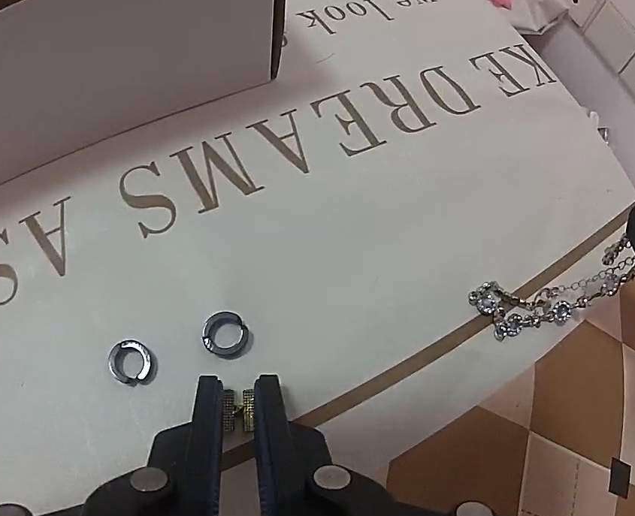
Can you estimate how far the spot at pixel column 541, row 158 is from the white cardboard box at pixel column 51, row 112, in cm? 19.4 centimetres
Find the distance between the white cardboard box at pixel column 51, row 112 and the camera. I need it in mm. 130 millimetres
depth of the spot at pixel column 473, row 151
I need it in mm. 177 millimetres
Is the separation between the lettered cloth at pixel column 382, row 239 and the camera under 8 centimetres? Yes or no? no
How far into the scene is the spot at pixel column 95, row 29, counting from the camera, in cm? 11.2 centimetres
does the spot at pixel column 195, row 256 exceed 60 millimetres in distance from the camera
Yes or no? yes
